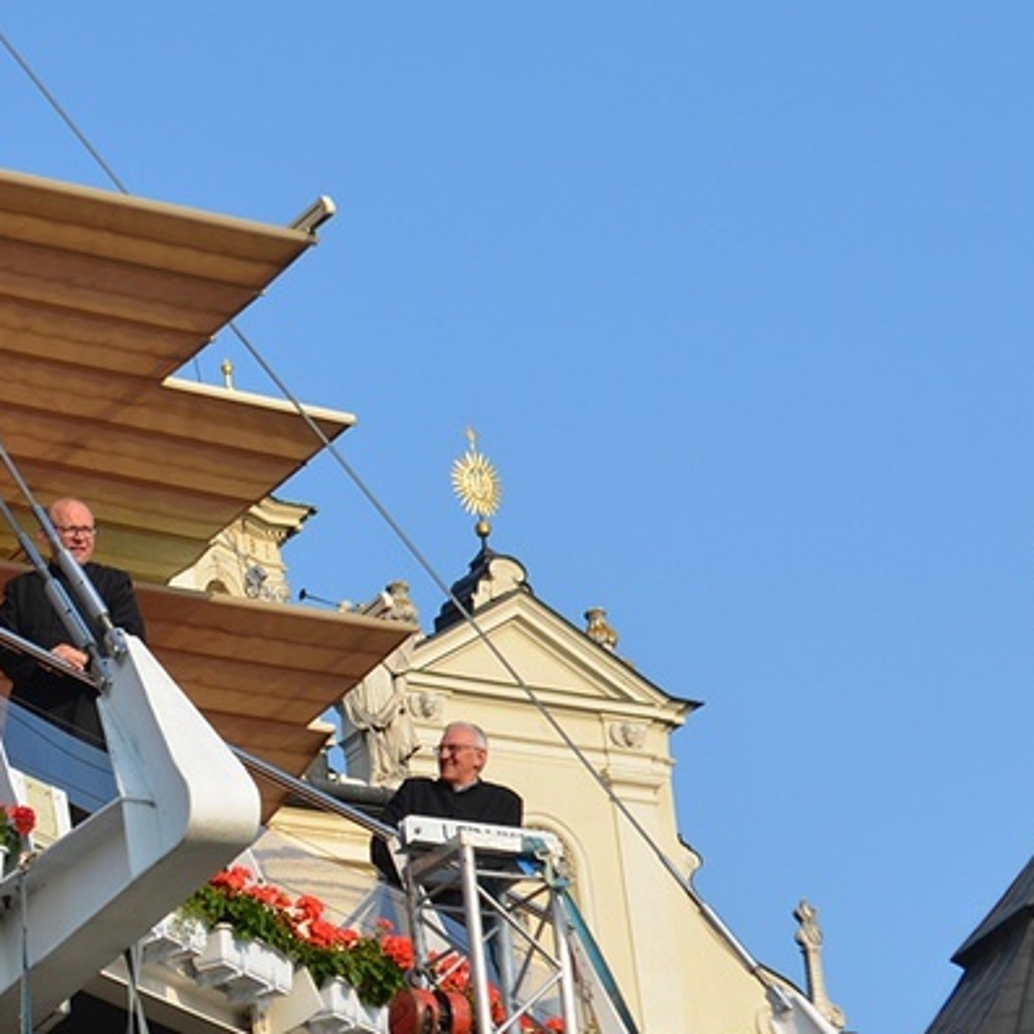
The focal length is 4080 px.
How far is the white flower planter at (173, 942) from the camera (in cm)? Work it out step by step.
Edge pixels: (141, 941), (206, 941)
Physical size ≈ 26.3 cm
Size in the image = 206 - 141 = 65 px
Depth = focal length * physical size / size in the image = 4080 * 26.3 / 65 = 1650.8 cm
